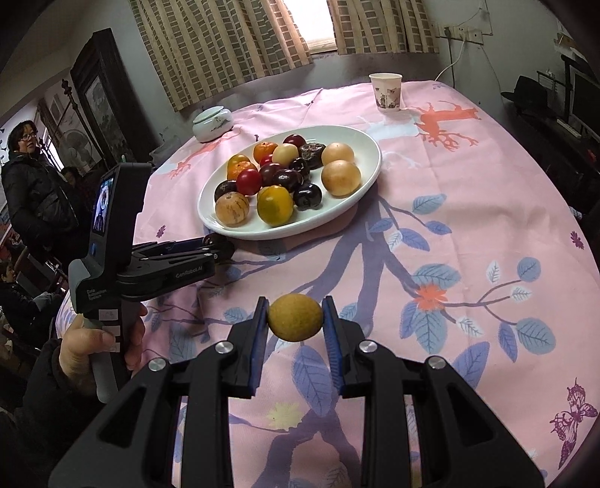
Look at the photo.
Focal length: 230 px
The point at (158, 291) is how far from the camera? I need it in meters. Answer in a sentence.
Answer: Along the camera's viewing axis, the point at (158, 291) is 0.144 meters out.
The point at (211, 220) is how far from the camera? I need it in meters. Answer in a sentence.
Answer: Along the camera's viewing axis, the point at (211, 220) is 0.271 meters out.
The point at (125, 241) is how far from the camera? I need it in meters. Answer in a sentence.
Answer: Along the camera's viewing axis, the point at (125, 241) is 0.131 meters out.
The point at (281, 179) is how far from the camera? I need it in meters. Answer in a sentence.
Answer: Along the camera's viewing axis, the point at (281, 179) is 0.252 meters out.
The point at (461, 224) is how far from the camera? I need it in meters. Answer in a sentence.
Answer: Along the camera's viewing axis, the point at (461, 224) is 0.185 meters out.
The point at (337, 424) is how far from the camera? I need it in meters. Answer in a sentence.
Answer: Along the camera's viewing axis, the point at (337, 424) is 0.115 meters out.
